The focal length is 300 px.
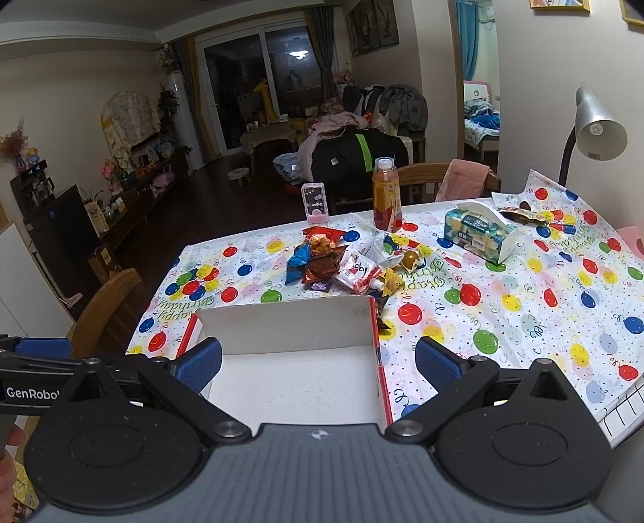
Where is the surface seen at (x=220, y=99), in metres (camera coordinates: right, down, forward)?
(-1.650, -2.831, 4.302)

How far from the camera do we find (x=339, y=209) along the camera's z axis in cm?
234.3

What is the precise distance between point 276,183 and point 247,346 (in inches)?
114.92

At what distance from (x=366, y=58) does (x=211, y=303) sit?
372.1 centimetres

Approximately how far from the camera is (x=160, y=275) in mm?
2074

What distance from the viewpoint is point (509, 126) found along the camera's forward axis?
103.2 cm

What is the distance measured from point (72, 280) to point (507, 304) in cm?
269.3

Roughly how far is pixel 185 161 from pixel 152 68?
5.720 feet

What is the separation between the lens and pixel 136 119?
302.9 cm

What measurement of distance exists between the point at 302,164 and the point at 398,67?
4.314ft

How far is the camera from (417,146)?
6.806ft

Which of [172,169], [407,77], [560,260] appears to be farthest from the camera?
[172,169]

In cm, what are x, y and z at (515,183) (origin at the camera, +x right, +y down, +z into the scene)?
(88.4, -37.8, 110.2)

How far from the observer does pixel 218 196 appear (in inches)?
125.04

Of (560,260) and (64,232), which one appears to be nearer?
(560,260)

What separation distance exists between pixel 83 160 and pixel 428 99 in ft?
10.648

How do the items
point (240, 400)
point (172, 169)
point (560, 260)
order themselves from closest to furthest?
1. point (240, 400)
2. point (560, 260)
3. point (172, 169)

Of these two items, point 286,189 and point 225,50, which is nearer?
point 286,189

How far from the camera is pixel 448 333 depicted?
0.464 m

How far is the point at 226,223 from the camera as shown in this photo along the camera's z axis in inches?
101.80

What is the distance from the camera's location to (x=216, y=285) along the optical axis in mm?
669

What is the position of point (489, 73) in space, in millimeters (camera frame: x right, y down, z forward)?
(2906, -3308, 3704)

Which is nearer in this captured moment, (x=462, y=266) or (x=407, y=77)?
(x=462, y=266)
